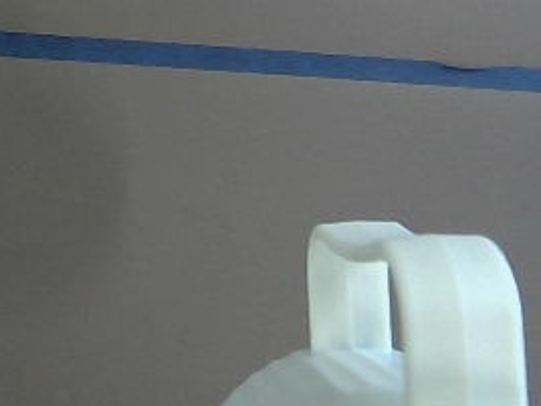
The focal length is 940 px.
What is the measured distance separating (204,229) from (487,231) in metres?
0.118

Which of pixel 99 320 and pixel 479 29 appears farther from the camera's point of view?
pixel 479 29

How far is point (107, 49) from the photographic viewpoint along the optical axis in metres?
0.366

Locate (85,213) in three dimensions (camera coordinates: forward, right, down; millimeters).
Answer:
(364, -72, 4)

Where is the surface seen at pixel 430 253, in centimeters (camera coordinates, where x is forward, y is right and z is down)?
(19.7, 3.2, 1.0)

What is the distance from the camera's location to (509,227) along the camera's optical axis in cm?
40.4

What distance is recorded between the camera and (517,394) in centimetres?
19.0

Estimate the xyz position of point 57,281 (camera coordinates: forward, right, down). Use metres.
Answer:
(0.362, -0.083, 0.031)

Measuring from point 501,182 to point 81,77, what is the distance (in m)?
0.178

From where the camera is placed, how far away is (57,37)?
0.362 m

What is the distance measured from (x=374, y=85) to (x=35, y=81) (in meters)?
0.138

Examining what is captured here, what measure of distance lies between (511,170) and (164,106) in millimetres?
147

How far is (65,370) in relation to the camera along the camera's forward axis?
362 mm

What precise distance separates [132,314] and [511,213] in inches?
6.39

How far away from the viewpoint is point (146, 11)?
370mm

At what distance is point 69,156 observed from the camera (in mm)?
363

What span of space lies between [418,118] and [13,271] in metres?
0.176

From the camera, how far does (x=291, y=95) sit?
383mm

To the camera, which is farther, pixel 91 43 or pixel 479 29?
pixel 479 29

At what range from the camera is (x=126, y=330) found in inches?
14.48

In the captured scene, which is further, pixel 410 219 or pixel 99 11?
pixel 410 219
